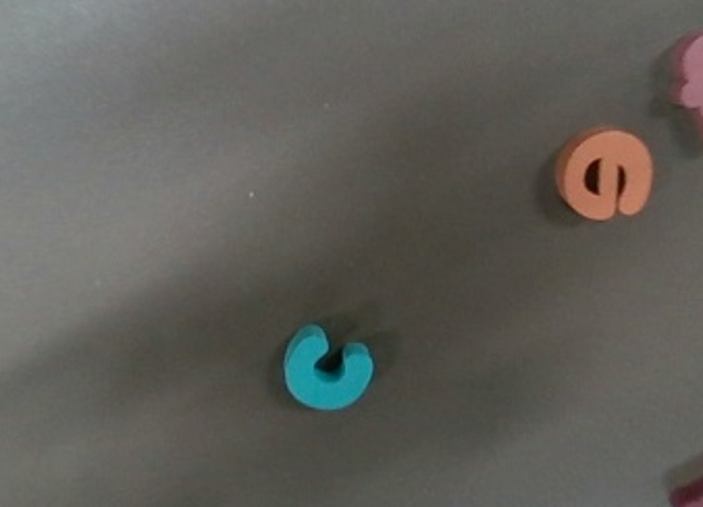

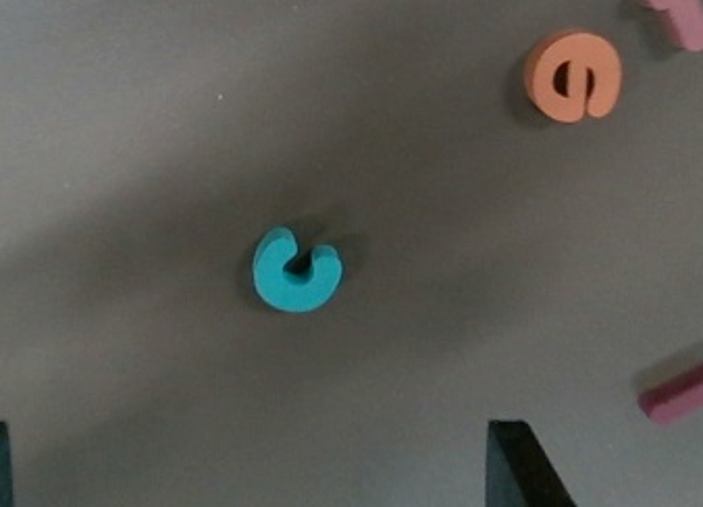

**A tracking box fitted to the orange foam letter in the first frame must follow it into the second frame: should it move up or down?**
up

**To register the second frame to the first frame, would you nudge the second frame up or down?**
down

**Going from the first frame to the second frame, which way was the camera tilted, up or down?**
down

